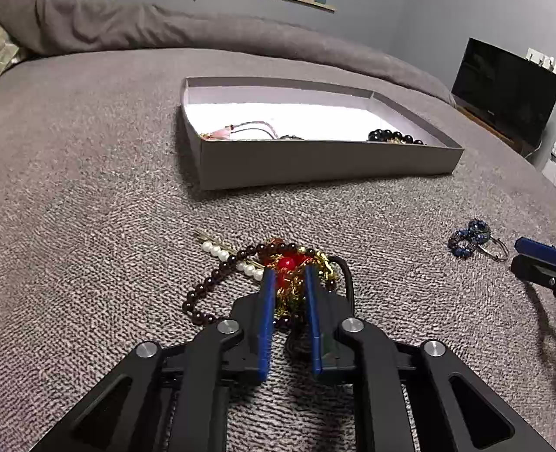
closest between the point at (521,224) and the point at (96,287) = The point at (96,287).
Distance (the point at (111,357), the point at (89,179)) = 13 cm.
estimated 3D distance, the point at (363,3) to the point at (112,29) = 223 cm.
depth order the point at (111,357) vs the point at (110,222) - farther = The point at (110,222).
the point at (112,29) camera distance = 50 cm.
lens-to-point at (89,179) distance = 16 cm.
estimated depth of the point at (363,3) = 168 cm.
